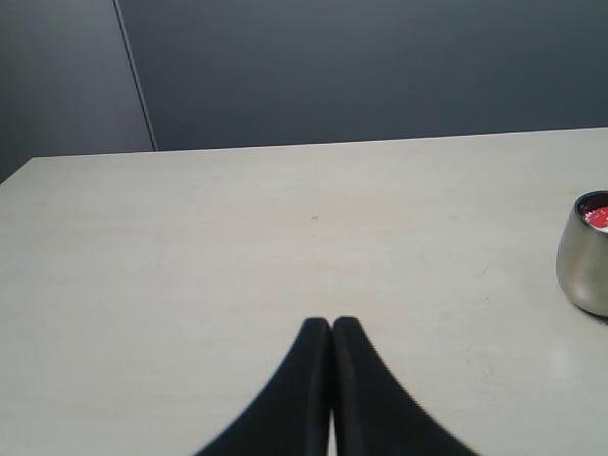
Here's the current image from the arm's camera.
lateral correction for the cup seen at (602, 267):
right
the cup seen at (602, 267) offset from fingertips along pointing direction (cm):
23.5
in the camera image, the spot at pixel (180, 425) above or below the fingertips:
below
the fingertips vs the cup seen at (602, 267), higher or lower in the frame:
lower
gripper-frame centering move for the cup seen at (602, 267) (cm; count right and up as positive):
[20.2, -9.0]
